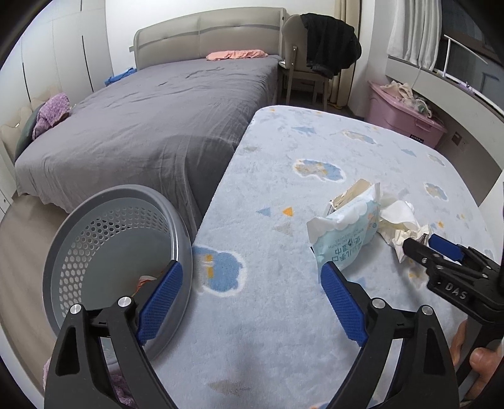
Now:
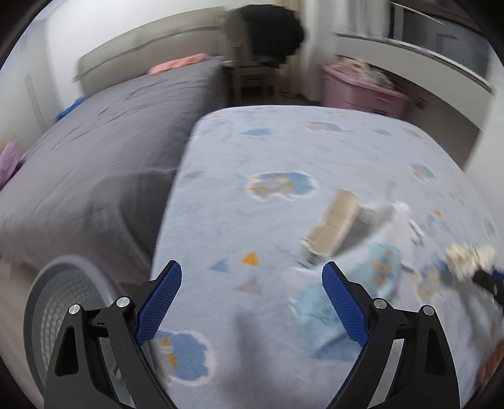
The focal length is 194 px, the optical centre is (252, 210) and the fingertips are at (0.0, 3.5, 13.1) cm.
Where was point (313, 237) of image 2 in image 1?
[336, 200]
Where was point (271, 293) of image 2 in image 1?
[299, 236]
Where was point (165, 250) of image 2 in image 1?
[224, 193]
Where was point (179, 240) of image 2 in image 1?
[236, 189]
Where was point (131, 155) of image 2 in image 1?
[201, 122]
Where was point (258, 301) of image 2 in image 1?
[289, 240]
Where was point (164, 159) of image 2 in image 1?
[228, 132]
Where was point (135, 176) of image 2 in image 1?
[204, 139]
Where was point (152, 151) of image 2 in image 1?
[219, 124]
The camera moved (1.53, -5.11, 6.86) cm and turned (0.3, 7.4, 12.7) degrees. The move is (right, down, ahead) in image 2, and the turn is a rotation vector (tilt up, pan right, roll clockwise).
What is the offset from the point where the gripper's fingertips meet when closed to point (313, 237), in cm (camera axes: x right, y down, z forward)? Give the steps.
Same point in image 1: (336, 200)
Lens distortion: too large to triangulate
Depth by eye ≈ 15.2 cm
Right of the camera ≈ 5.0 cm
Down from the camera ≈ 2.2 cm
Offset = (right, down, depth) - fingertips = (5.0, 2.2, 15.2) - (0.0, 3.5, 13.1) = (5.0, -1.3, 2.1) cm
Would the fingertips close on that exact spot? no
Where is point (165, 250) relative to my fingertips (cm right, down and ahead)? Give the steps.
Same point in image 1: (224, 193)
Lens distortion: too large to triangulate
Depth by eye ≈ 19.0 cm
Right of the camera ≈ -9.4 cm
Down from the camera ≈ 4.2 cm
Offset = (right, down, depth) - fingertips = (-9.4, 4.2, 19.0) - (0.0, 3.5, 13.1) = (-9.4, 0.7, 5.9) cm
Would the fingertips close on that exact spot? no
